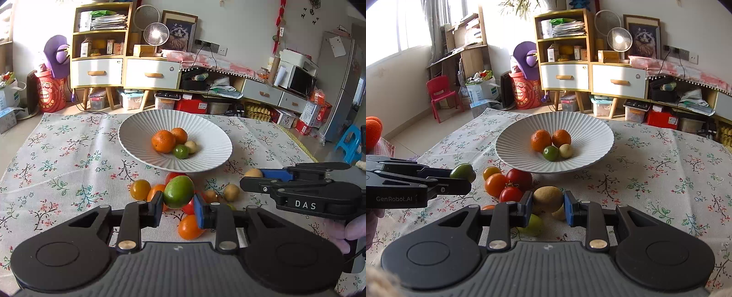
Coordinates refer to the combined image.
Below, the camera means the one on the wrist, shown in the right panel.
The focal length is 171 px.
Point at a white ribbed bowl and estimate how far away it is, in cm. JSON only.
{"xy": [590, 139], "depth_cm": 31.0}
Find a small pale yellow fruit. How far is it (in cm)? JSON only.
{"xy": [566, 151], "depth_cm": 28.2}
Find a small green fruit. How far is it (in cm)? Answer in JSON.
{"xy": [551, 153], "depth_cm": 28.2}
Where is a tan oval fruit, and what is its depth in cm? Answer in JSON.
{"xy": [548, 198], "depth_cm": 13.0}
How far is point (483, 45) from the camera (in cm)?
146.5
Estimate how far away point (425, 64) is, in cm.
170.8
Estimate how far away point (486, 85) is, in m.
1.486
